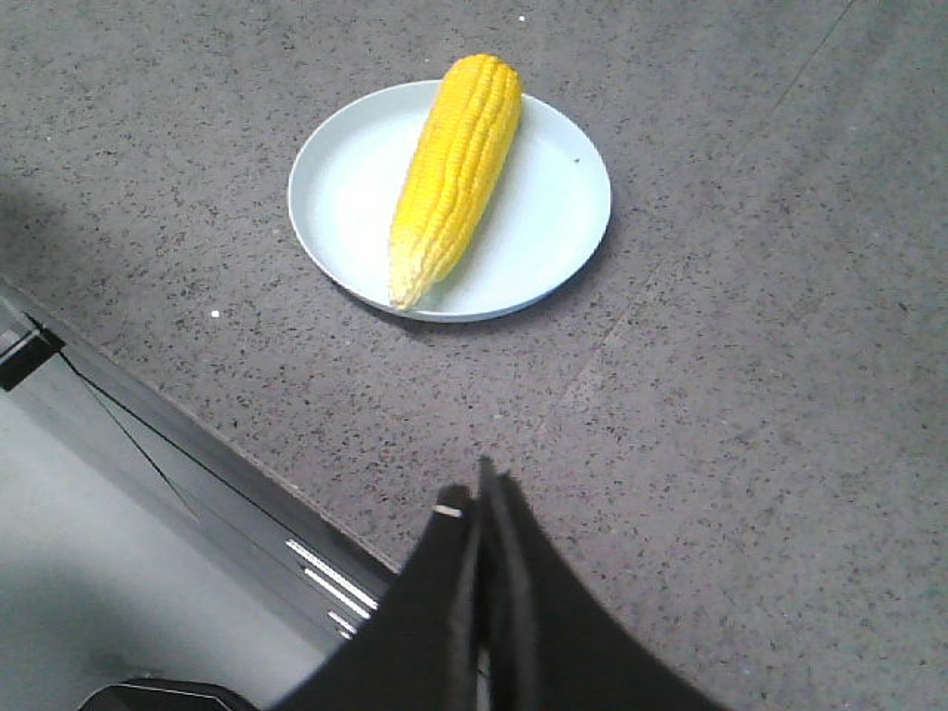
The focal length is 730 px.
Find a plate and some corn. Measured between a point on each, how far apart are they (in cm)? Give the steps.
Plate: pixel (541, 228), depth ≈ 42.4 cm
Corn: pixel (471, 122), depth ≈ 40.5 cm
Offset across the image ≈ 6.9 cm
Depth offset = 42.4 - 40.5 = 1.9 cm
Straight-line distance = √(offset across the image² + depth offset²) = √(6.9² + 1.9²) = 7.2 cm
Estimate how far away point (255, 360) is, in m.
0.373
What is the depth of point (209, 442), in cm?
36.3
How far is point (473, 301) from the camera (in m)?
0.392
